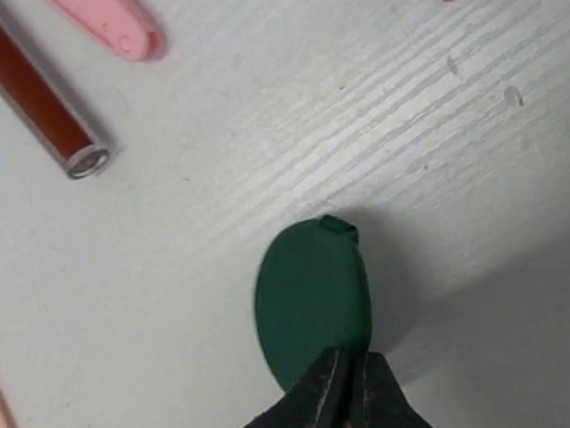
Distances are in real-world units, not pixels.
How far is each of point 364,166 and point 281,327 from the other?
0.149 ft

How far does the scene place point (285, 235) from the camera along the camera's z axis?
0.540 ft

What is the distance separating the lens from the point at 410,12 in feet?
0.510

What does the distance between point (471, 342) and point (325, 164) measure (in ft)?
0.192

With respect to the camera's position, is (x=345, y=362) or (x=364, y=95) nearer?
(x=345, y=362)

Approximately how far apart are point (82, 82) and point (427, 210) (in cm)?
10.1

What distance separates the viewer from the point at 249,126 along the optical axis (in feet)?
0.579

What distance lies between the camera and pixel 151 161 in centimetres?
19.0

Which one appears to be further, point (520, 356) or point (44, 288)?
point (44, 288)

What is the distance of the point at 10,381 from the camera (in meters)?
0.227

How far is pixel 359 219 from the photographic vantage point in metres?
0.169

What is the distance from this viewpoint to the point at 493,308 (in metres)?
0.159

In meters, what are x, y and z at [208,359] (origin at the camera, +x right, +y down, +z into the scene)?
(-0.022, 0.043, 0.195)

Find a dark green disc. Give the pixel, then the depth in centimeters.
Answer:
(315, 303), 15.7 centimeters

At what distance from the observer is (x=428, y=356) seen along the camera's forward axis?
0.168 meters

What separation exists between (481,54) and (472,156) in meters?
0.023

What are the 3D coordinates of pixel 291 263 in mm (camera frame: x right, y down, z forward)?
(2, 12, 162)

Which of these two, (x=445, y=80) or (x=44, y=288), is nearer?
(x=445, y=80)
